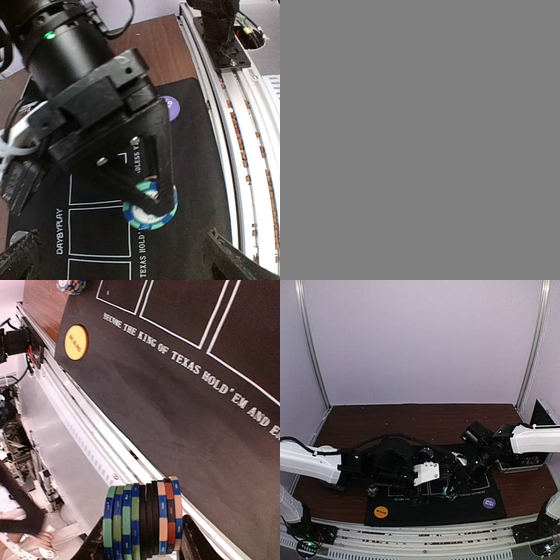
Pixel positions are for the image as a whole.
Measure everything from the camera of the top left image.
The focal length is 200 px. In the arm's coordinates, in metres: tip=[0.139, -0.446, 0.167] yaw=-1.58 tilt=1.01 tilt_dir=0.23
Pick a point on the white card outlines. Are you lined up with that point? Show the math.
White card outlines: pixel (94, 233)
Going straight down, the gripper lands at: (168, 247)
Gap right in the picture: about -0.101 m
Gap up in the picture: about 0.021 m
Picture right, in the arm's axes = (cos(yaw), sin(yaw)) = (cos(-1.58), sin(-1.58)) = (-0.009, -1.000)
Picture up, in the arm's axes = (-sin(yaw), cos(yaw)) = (1.000, -0.009)
Move = gap right * picture right + gap up * picture up = -0.101 * (-0.009, -1.000) + 0.021 * (1.000, -0.009) = (0.022, 0.101) m
Goal = tip + move = (0.139, -0.446) + (0.022, 0.101) = (0.161, -0.345) m
Distance to move = sqrt(0.022^2 + 0.101^2) = 0.103 m
Lined up (within 0.02 m)? 0.103 >= 0.02, so no
